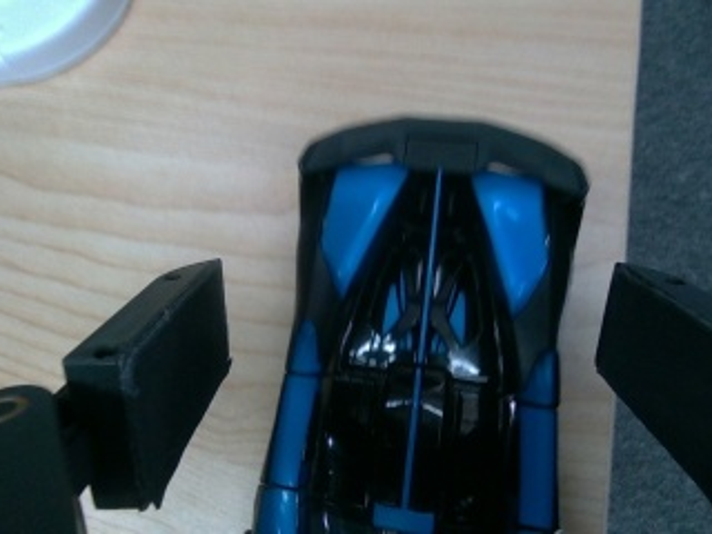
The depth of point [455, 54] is 6.4 inches.
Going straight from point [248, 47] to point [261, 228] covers 2.8 inches.
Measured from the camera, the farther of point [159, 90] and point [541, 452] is point [159, 90].
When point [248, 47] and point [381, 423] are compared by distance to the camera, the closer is point [381, 423].
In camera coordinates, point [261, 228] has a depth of 6.0 inches.
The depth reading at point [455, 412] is 4.1 inches.
